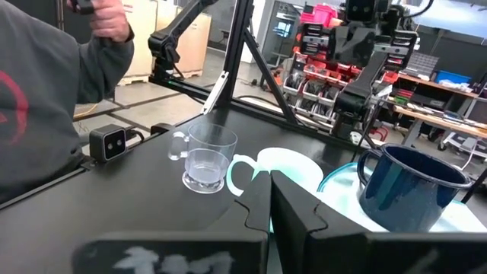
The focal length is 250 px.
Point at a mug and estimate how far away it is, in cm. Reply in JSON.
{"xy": [415, 183], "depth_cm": 28.2}
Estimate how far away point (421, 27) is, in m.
3.57
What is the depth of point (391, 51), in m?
0.39
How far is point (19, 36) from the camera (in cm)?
39.8
